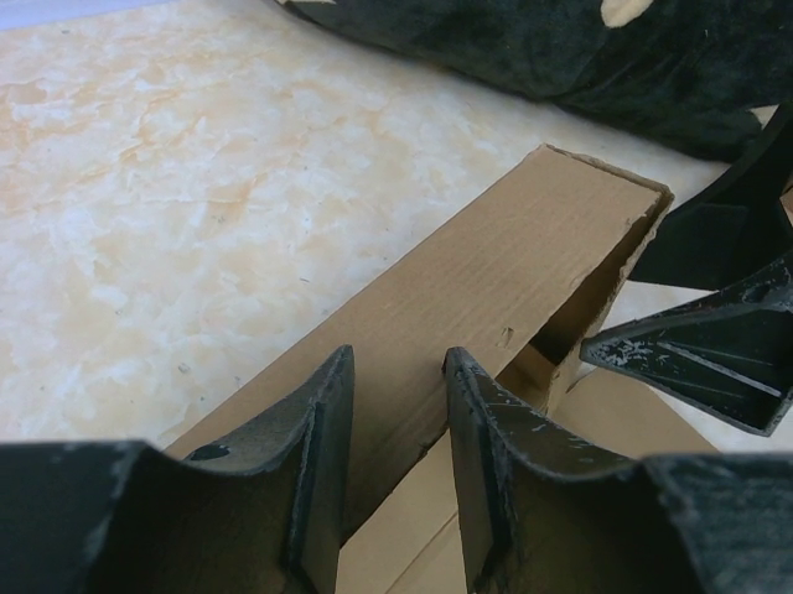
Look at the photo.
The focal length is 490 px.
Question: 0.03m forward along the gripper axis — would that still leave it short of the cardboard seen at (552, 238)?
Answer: yes

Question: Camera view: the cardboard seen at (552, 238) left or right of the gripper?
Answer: That's right.

